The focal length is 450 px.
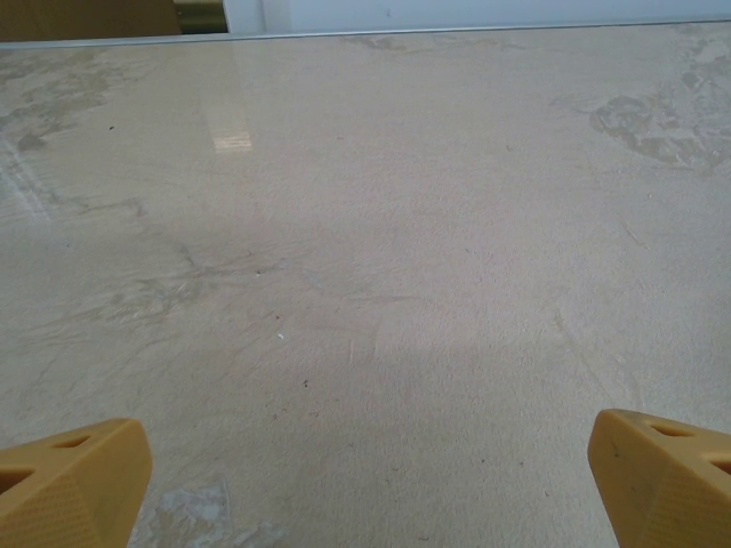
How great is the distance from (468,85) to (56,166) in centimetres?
27.4

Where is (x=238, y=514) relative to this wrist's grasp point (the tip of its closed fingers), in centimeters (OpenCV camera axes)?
(-4.3, 4.5, 5.3)

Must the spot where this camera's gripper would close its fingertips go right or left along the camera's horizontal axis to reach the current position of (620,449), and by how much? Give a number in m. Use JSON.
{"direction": "right", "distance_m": 0.047}

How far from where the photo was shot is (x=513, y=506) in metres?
0.149

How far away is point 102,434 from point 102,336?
0.123 m

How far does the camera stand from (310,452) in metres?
0.159

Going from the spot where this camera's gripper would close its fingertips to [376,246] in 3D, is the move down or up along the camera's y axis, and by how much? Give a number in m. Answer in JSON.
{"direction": "up", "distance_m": 0.048}

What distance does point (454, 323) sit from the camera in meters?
0.194

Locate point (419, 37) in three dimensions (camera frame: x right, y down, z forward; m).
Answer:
(0.049, -0.198, 0.371)

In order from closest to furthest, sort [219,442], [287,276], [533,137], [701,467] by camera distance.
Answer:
1. [701,467]
2. [219,442]
3. [287,276]
4. [533,137]

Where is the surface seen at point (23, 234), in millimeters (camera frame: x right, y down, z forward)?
(-172, -20, 225)

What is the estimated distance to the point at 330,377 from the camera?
7.01 inches

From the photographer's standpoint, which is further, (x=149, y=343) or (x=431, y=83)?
(x=431, y=83)

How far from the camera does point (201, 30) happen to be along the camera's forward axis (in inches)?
17.17

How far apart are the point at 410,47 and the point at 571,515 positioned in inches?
13.35

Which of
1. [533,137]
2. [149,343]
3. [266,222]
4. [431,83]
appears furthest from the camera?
[431,83]

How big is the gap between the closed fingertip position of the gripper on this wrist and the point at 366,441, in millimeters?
74

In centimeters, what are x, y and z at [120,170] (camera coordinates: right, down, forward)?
(-14.0, -6.0, 25.8)

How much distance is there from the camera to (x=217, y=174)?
25.7 centimetres

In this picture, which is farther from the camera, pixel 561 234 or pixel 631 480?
pixel 561 234

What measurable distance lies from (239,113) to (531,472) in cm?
26.5

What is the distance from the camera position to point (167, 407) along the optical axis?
0.169 meters

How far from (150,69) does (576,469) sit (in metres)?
0.368

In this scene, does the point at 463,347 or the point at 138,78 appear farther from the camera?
the point at 138,78

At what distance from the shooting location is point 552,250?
222mm

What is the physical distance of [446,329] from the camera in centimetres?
19.3

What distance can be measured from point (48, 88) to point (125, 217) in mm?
161
